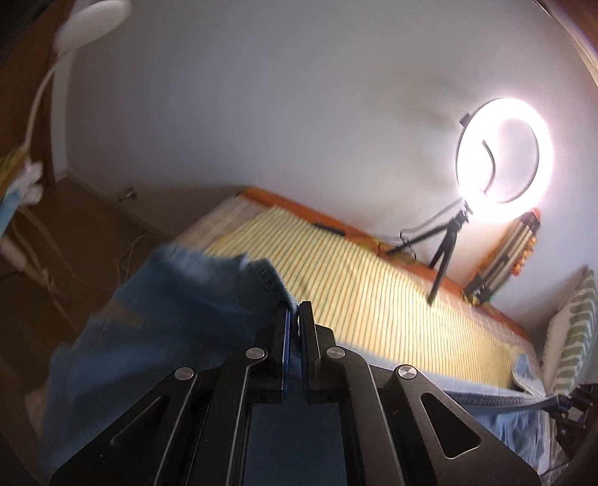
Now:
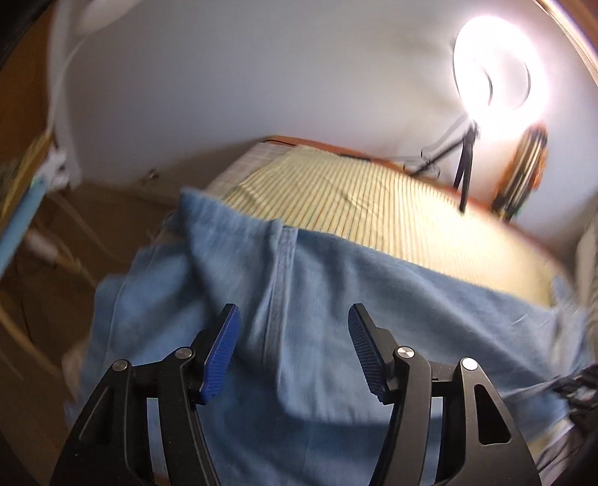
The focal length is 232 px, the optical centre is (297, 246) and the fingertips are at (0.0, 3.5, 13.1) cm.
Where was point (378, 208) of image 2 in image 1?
[337, 304]
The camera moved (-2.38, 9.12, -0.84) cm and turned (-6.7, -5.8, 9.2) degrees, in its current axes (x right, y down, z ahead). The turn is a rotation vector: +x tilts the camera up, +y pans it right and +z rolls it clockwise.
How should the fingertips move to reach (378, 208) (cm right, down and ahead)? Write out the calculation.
Match in image 1: (337, 304)
Lens distortion: small
With the camera's turn undone = (337, 304) rotated by (6.7, 5.8, -9.2) degrees = (367, 268)
Disparity in y = 268 - 208 = 60 px
Pixels from centre = 268 - 246 = 22 px
Depth = (focal length · move down - pixels from centre · move ahead) / disparity = (232 · 9.12 - 22 · (-0.84)) / 60 = (2115.84 - (-18.48)) / 60 = 2134.32 / 60 = 35.6 cm
Right of the camera ≈ 13.2 cm
Down from the camera ≈ -6.3 cm
From the fingertips = (right, down, depth) - fingertips = (13.2, -6.3, 35.6) - (0.0, 3.5, 13.1) = (13.2, -9.8, 22.5) cm
Between the fingers? no
